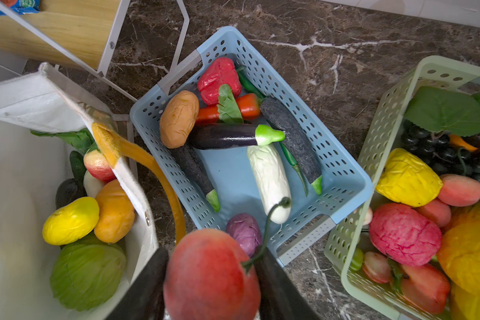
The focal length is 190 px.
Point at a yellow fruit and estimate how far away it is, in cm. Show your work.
Pixel: (73, 221)
Edge pixels: (43, 237), (98, 208)
Size in the image = sqrt((98 - 43)^2 + (237 - 208)^2) = 62 px
Physical size: about 8.4 cm
Depth = focal length * physical size / size in the image = 190 * 8.4 / 62 = 25.7 cm
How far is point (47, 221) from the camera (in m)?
0.255
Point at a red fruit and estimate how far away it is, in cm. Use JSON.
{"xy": [210, 288], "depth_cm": 6.9}
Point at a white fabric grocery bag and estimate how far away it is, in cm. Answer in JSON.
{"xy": [5, 168], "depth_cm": 24.5}
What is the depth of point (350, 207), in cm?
23.0
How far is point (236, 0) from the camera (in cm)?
39.4
